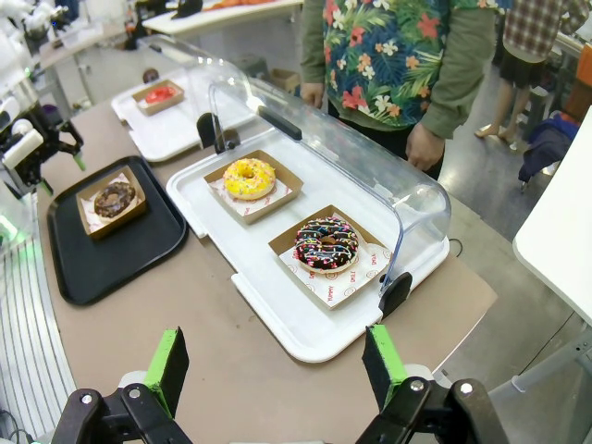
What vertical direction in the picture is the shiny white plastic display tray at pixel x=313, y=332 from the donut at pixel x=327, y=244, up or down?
Down.

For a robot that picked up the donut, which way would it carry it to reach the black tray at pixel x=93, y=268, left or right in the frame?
Left.

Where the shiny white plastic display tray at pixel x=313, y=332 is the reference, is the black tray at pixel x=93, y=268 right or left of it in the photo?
Left.

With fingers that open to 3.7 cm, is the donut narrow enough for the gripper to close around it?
No.

